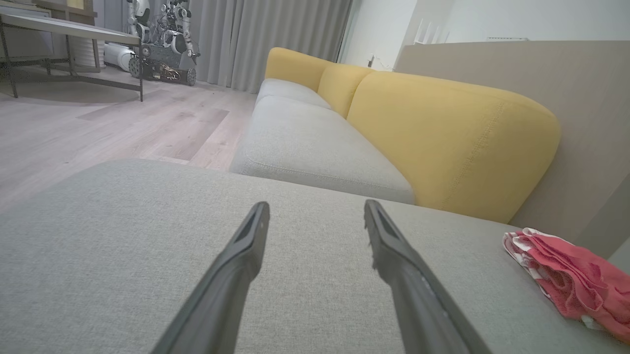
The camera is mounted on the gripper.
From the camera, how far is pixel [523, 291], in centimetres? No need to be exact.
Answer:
About 34 centimetres from the camera.
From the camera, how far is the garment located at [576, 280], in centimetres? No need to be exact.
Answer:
About 30 centimetres from the camera.
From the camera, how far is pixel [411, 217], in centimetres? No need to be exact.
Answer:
About 47 centimetres from the camera.
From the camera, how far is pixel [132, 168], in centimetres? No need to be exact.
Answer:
About 40 centimetres from the camera.
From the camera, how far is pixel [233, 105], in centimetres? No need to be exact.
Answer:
About 254 centimetres from the camera.
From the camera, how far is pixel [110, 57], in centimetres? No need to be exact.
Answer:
About 261 centimetres from the camera.
